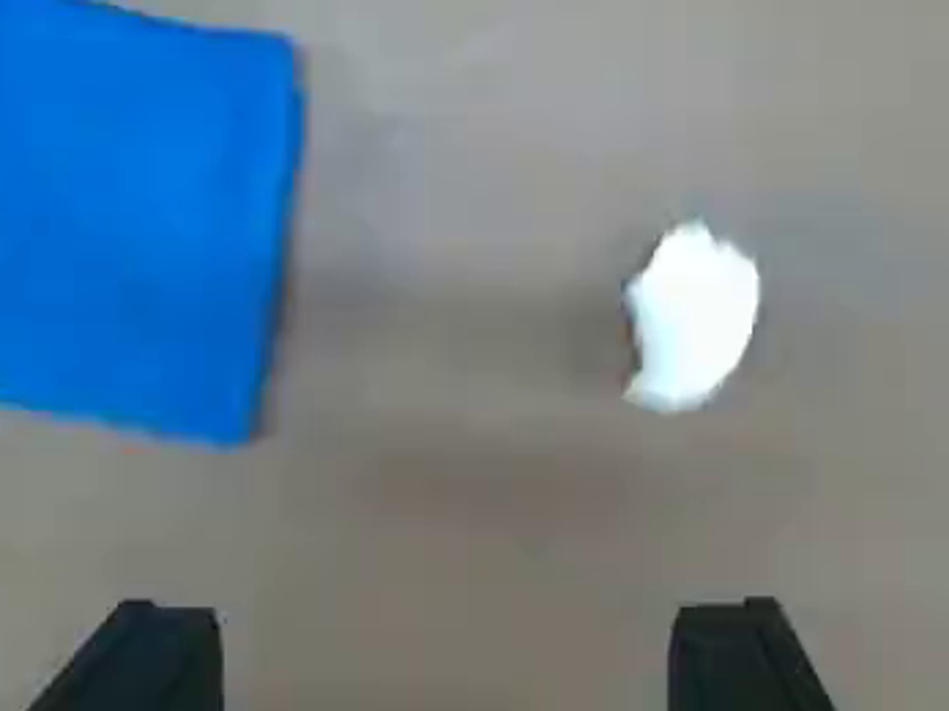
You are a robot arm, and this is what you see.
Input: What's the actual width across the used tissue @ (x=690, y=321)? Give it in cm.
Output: Around 6.1 centimeters, I'd say.
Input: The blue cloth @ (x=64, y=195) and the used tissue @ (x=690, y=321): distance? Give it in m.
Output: They're about 0.279 meters apart.
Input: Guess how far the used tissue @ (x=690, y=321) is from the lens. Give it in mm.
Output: It's 472 millimeters away.
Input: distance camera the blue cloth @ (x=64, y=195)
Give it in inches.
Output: Approximately 17.9 inches.
